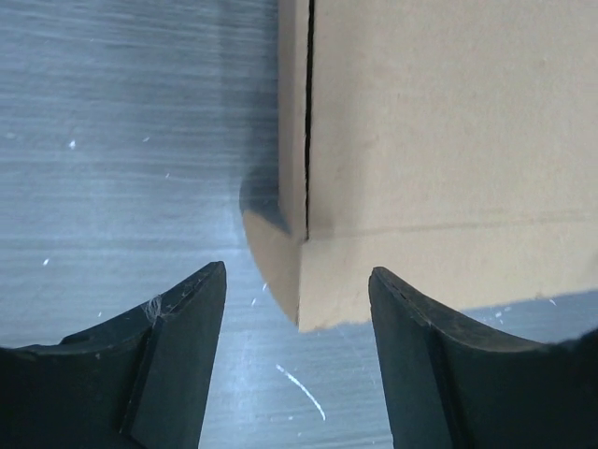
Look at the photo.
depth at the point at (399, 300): 0.104 m.
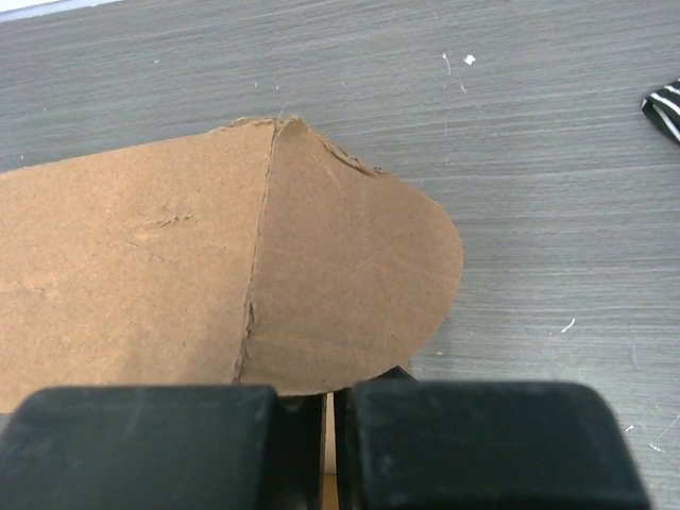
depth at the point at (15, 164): 0.421 m.
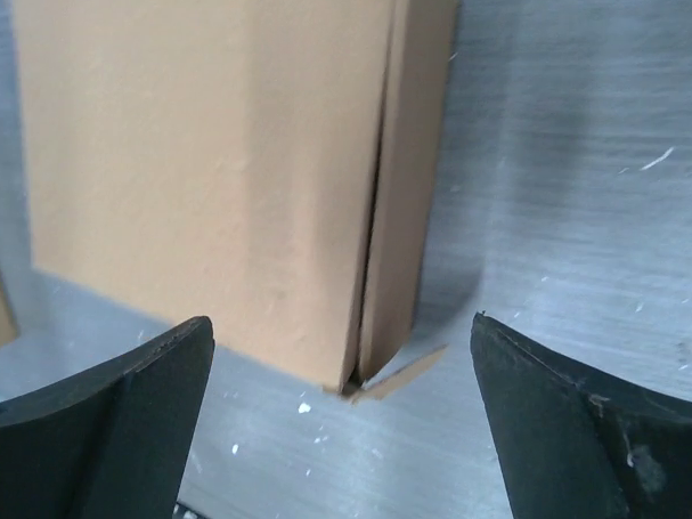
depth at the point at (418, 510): 0.314 m.
